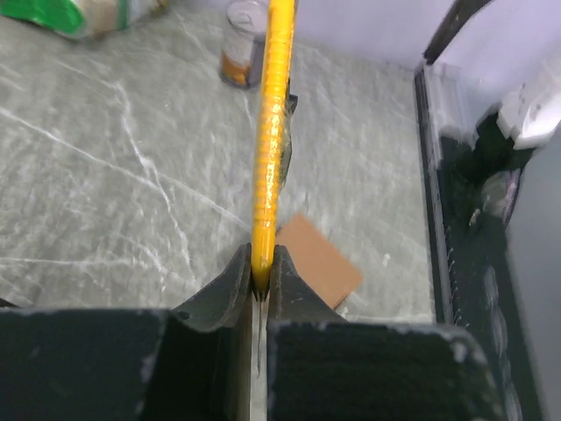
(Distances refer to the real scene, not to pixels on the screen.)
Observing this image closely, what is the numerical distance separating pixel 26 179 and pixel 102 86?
175mm

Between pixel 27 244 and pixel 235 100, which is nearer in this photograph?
pixel 27 244

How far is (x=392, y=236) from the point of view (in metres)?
0.52

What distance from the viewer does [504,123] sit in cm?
48.0

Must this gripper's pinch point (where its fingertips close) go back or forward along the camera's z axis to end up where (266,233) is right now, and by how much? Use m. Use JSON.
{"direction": "back", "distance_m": 0.033}

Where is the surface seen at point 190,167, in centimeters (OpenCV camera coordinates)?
(-12.3, -6.3, 47.6)

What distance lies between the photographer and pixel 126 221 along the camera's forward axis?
1.375ft

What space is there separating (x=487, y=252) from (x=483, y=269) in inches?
1.36

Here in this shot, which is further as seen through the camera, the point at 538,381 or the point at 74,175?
the point at 538,381

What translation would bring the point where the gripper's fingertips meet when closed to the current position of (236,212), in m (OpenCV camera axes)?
(-0.052, -0.018, 0.315)

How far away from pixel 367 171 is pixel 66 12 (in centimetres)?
47.3

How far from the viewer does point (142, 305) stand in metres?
0.38

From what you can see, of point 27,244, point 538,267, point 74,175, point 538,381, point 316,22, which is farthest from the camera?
point 316,22

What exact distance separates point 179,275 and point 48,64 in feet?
1.21

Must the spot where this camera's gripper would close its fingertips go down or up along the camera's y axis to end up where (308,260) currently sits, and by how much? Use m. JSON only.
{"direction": "down", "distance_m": 0.037}

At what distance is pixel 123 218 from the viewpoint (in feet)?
1.37

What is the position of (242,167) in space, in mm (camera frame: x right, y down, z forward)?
(-54, -66, 498)

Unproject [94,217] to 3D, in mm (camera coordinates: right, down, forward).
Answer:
(-223, 6, 410)

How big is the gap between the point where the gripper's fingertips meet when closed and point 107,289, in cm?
30.3

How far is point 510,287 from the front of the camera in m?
0.53

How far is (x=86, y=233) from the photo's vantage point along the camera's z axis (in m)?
0.40

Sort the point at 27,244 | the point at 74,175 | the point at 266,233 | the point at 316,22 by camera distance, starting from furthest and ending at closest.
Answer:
the point at 316,22 > the point at 74,175 > the point at 27,244 > the point at 266,233

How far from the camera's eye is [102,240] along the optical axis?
15.79 inches

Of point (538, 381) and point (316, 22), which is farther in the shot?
point (316, 22)

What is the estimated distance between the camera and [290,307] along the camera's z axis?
82 millimetres

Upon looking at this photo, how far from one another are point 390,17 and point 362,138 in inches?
10.77

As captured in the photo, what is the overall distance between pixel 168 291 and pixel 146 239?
70 mm
